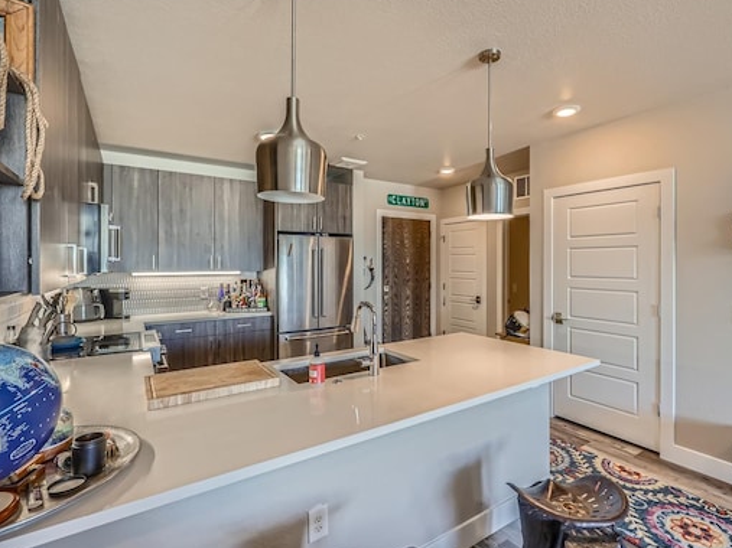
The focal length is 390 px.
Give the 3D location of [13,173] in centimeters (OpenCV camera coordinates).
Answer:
(-91, -26, 106)

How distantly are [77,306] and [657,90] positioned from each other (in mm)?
4837

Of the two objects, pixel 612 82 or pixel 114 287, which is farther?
pixel 114 287

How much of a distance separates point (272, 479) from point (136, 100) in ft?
8.37

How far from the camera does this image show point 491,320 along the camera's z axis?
485 cm

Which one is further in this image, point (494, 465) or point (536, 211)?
point (536, 211)

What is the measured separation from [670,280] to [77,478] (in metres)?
3.26

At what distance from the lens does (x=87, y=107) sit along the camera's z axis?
8.45ft

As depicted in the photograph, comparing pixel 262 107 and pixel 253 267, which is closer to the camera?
pixel 262 107

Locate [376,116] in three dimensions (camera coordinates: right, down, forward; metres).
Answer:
(0.09, -1.20, 2.87)

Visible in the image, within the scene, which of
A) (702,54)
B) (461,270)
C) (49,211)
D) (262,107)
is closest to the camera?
(49,211)

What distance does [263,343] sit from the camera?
426 cm

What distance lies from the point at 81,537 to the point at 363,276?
4.00m

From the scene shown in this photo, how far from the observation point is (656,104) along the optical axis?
8.31 ft

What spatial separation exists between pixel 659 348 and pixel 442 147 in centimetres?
243

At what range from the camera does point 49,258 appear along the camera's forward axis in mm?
1369

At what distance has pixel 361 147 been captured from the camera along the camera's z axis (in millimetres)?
3692

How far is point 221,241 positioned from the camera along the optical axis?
14.1 ft

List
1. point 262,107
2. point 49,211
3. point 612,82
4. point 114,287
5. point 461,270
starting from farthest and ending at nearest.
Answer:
point 461,270
point 114,287
point 262,107
point 612,82
point 49,211

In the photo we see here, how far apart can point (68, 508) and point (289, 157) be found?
3.49 ft

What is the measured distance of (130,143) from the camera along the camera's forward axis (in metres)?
3.63

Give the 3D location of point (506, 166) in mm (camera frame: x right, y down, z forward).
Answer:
(1685, -1291, 4461)

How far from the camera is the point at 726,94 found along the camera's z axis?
227 cm
